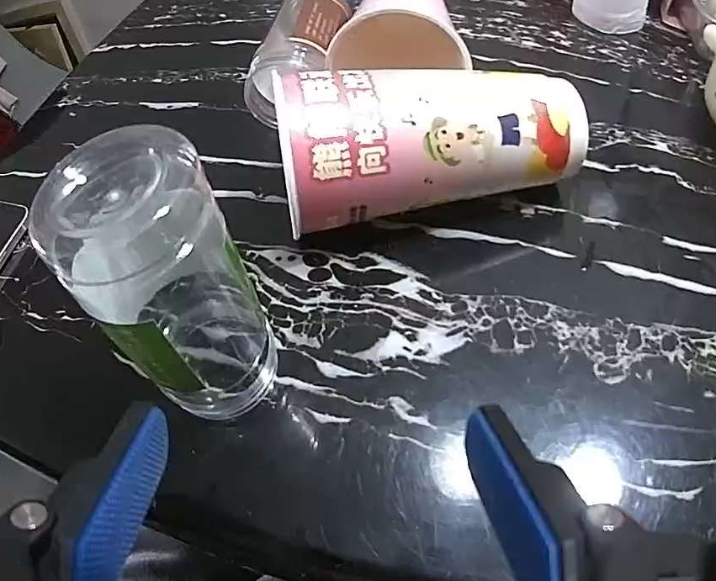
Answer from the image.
Q1. From where this photo was taken, how far away is the brown label near (321, 19)? Answer in metres. Just the number.
A1. 0.323

Q2. how far point (174, 472) from the brown label near (321, 19)
Answer in metres. Just the number.
A2. 0.299

Q3. how far point (494, 431) from point (645, 538)
Answer in metres. Just the number.
A3. 0.043

Q4. What is the distance between the camera and point (174, 472)? Answer in metres. Just the number.
A4. 0.219

Q5. Give me the range from the camera to point (27, 304). Answer in metres. Just the number.
A5. 0.276

Q6. depth of point (645, 538)
Answer in metres. Just the number.
A6. 0.070

Q7. Hey, which is nearer the camera, point (494, 431) or point (150, 539)?
A7. point (494, 431)

Q8. Along the viewing direction, how far away is point (383, 243)? Answer in metres. Just the number.
A8. 0.281

